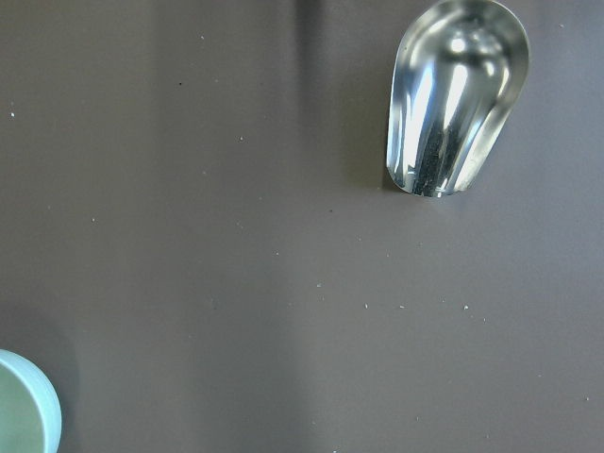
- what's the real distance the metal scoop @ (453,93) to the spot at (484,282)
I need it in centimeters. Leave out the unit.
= 15.2
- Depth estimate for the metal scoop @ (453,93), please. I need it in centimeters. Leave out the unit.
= 33.3
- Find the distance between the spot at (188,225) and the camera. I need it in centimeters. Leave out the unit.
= 36.5
